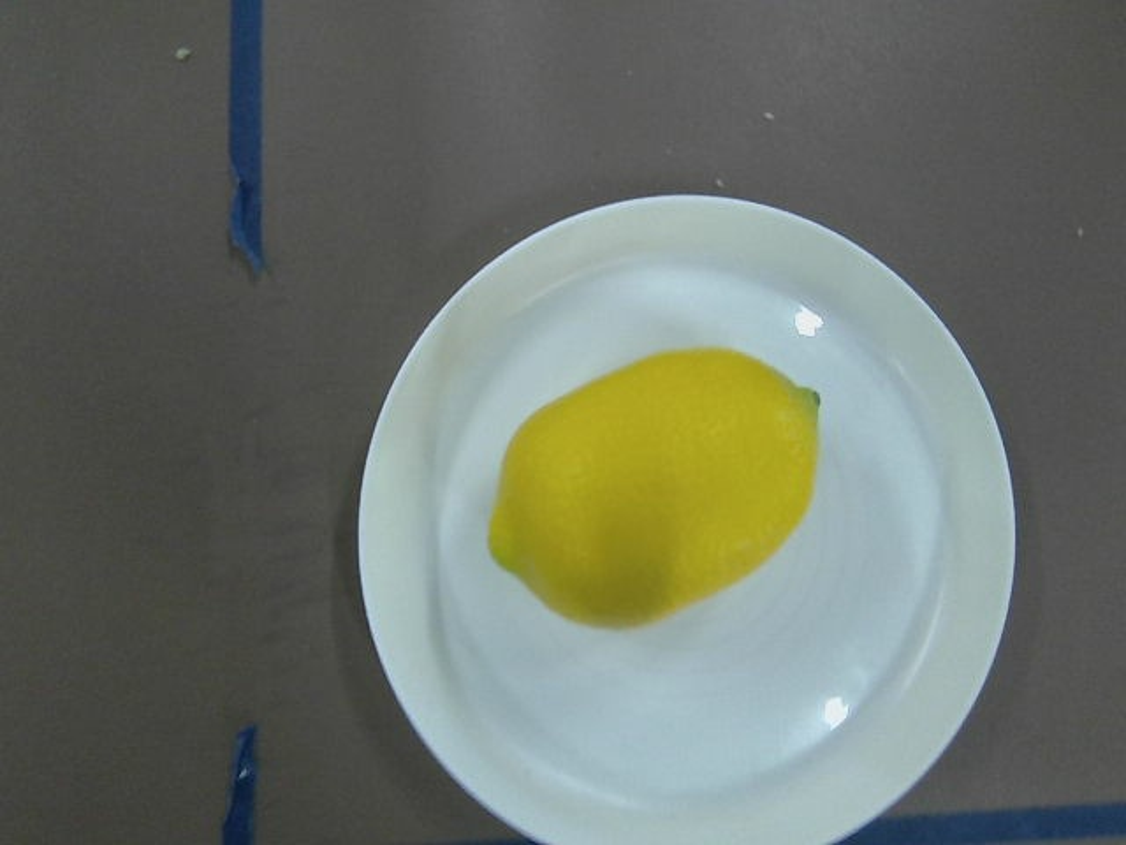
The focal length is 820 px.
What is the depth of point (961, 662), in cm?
23.7
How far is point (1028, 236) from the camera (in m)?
0.263
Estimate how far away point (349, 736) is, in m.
0.237
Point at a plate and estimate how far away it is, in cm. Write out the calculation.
Position in the image: (771, 713)
Endpoints: (359, 520), (1012, 520)
Span in the image = 1012 - 359 = 653 px
Physical span ≈ 18.9 cm
Depth = focal length · physical span / span in the image = 820 · 18.9 / 653 = 23.7 cm
